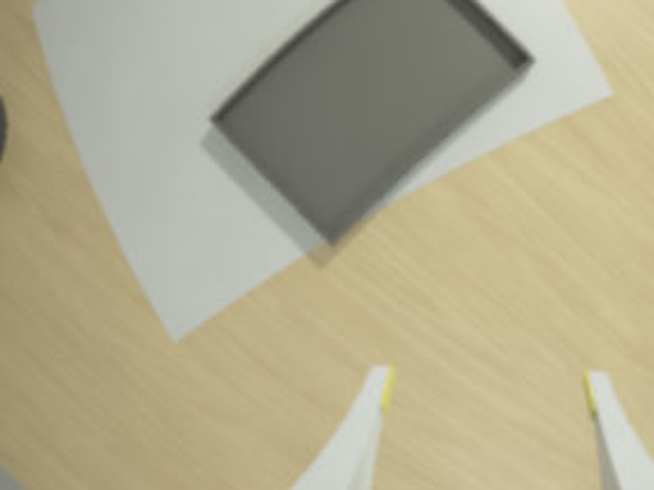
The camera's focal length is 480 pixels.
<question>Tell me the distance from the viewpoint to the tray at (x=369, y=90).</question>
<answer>305 mm</answer>
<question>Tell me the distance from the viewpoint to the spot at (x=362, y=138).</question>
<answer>307 mm</answer>
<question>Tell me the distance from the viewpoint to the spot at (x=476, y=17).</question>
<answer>292 mm</answer>
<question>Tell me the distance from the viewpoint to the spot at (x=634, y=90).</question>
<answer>280 mm</answer>
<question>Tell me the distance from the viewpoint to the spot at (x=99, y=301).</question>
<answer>346 mm</answer>
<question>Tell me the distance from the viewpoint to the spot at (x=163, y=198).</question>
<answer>332 mm</answer>
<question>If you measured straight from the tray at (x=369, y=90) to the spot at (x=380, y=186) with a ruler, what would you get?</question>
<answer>64 mm</answer>
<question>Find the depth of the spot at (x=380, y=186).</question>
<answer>306 mm</answer>
